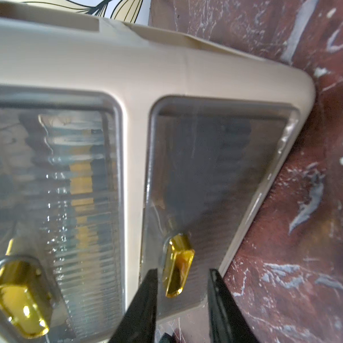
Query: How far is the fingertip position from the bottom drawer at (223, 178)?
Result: 2.0 inches
